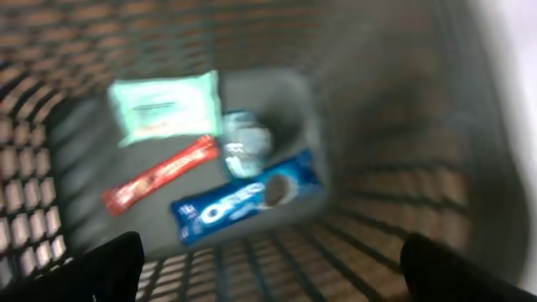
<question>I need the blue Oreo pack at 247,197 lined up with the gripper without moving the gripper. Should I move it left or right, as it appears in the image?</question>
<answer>right</answer>
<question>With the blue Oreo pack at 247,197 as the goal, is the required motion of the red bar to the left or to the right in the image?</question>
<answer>right</answer>
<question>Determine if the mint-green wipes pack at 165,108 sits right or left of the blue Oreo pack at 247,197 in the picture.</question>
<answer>left</answer>
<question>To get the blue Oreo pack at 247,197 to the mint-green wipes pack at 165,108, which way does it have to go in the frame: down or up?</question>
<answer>up</answer>
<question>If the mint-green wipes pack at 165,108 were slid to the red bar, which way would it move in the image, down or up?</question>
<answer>down</answer>
